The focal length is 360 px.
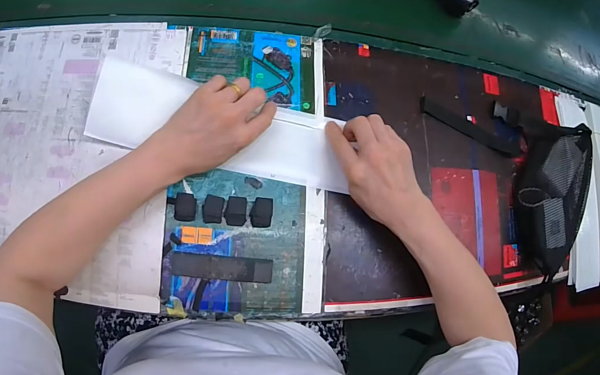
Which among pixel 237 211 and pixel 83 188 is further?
pixel 237 211

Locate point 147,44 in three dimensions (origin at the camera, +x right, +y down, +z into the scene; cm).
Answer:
(-20.7, -19.6, 43.1)

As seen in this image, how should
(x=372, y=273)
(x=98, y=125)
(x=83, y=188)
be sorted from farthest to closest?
(x=372, y=273) → (x=98, y=125) → (x=83, y=188)

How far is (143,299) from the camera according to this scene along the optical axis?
374 millimetres

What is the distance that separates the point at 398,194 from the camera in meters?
0.404

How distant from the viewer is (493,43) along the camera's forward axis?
1.914ft

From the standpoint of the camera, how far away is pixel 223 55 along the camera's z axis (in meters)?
0.455

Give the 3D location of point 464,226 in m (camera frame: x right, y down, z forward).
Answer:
(0.244, 0.061, 0.489)

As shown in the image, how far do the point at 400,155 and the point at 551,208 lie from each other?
323mm

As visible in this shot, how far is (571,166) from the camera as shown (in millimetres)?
523

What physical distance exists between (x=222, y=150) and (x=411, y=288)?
30.7 centimetres

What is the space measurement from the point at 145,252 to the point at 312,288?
202 mm

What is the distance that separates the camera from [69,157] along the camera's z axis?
38.3 cm

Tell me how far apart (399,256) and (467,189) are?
0.156 m

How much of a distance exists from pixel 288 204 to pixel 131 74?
25.1 cm

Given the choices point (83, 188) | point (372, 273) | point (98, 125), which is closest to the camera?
point (83, 188)

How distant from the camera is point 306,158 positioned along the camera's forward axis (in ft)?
1.486

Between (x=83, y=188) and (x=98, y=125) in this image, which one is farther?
(x=98, y=125)

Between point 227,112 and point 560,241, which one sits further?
point 560,241

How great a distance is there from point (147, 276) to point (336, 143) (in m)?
0.275

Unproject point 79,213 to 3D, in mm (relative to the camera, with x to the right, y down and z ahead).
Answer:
(-213, 29, 301)

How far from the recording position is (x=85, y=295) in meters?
0.358

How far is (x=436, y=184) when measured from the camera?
493mm
